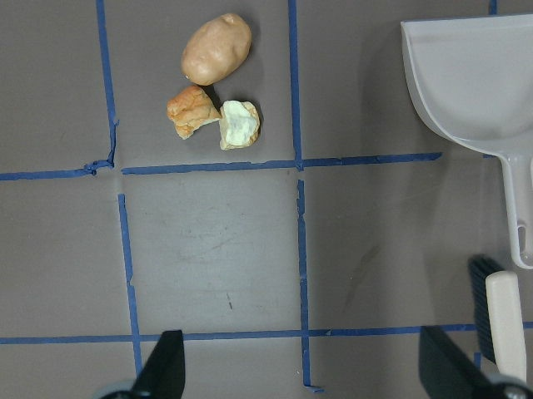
Q1. With 200 millimetres more along my pointing direction, would I still be short of the orange-brown crusty chunk at column 191, row 110? Reply YES or NO.
A1. YES.

Q2. How far is the brush handle at column 502, row 283 in front of your fingers, counting only the direction they point, in millimetres?
A2. 299 millimetres.

Q3. What left-right and up-down translation of the end effector aligns it with the orange-brown crusty chunk at column 191, row 110, leaving depth alone, in millimetres?
A3. Left 105 millimetres, then up 130 millimetres.

Q4. To get my fingers lined up with the brush handle at column 502, row 283, which way and how far do I move sideways, in millimetres?
A4. Right 266 millimetres.

